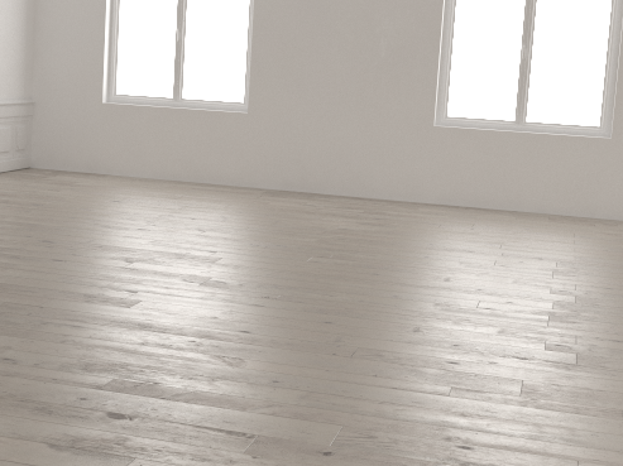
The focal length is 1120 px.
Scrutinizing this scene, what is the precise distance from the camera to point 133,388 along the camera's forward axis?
4.84 metres

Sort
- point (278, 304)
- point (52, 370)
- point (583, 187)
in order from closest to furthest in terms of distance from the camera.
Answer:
point (52, 370) < point (278, 304) < point (583, 187)

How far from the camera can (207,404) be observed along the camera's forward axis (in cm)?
469

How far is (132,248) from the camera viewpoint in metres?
8.20

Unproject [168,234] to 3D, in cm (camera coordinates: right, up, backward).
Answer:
(-115, -1, -892)

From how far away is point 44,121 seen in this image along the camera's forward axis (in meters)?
12.9

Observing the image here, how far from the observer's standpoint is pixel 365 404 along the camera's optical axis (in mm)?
4861

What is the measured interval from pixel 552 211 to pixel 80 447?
843cm

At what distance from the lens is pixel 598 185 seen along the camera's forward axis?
38.1ft

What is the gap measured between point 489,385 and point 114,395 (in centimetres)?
176

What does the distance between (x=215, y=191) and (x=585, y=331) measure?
6014mm

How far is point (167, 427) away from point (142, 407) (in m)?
0.26

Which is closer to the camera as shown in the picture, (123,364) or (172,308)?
(123,364)

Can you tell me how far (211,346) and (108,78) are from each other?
7.77 meters

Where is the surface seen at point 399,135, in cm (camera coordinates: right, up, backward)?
(94, 104, -1199)

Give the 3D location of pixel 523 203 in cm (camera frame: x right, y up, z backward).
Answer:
(220, 31, -1181)

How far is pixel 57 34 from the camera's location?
12705 millimetres

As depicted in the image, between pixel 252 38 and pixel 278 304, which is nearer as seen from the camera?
pixel 278 304

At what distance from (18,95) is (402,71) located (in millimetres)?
4359

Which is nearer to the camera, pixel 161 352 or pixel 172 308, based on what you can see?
pixel 161 352

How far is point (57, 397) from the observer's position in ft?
15.2

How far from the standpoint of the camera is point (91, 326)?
584 cm

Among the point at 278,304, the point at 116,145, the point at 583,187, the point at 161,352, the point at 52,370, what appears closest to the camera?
the point at 52,370
